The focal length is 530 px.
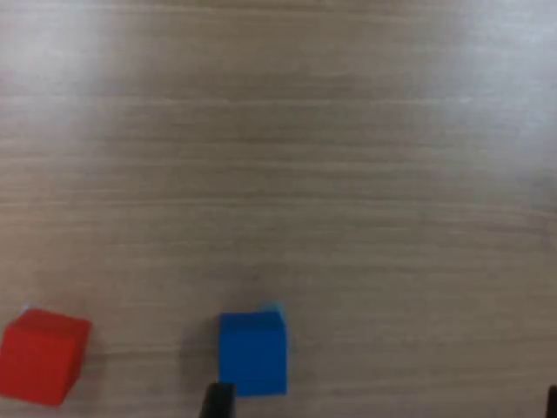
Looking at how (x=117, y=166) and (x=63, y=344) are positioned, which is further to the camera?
(x=117, y=166)

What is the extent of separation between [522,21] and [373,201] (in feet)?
0.328

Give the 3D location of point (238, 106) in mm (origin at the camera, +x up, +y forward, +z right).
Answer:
(43, 220, -16)

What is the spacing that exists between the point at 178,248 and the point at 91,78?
0.076 meters

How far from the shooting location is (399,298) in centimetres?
23.3

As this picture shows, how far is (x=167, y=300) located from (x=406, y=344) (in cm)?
10.5

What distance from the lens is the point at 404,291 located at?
0.765 ft

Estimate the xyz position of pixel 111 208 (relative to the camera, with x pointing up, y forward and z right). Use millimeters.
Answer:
(1, 218, -68)

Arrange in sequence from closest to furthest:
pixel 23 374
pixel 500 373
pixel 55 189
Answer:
pixel 23 374 → pixel 55 189 → pixel 500 373

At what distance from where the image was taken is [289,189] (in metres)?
0.225

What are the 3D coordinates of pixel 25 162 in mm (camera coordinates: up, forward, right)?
(19, 213, -100)

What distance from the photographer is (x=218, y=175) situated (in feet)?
0.726

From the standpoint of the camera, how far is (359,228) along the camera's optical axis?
229 millimetres

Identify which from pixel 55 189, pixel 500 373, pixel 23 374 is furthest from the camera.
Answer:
pixel 500 373

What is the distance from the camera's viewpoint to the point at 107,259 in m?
0.219

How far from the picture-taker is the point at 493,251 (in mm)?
236

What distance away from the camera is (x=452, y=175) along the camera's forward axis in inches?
9.12

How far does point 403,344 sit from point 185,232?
0.350ft

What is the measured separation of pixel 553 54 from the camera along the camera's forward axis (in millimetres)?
233

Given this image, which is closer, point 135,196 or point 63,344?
point 63,344

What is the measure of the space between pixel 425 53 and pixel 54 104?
0.503ft

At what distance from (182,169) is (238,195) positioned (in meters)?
0.025
